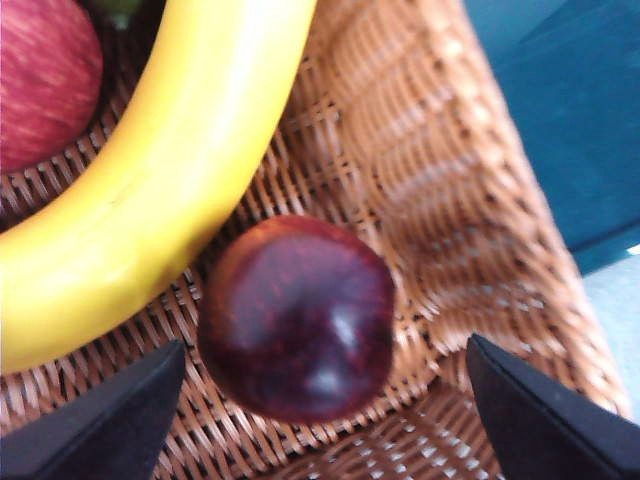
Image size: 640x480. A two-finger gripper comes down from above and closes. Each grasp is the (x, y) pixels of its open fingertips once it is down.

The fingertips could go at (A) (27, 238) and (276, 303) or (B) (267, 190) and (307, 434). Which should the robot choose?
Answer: B

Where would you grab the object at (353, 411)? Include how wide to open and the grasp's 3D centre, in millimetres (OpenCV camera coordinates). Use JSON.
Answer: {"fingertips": [[172, 371], [410, 250]], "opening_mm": 82, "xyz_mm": [-10, 21, 141]}

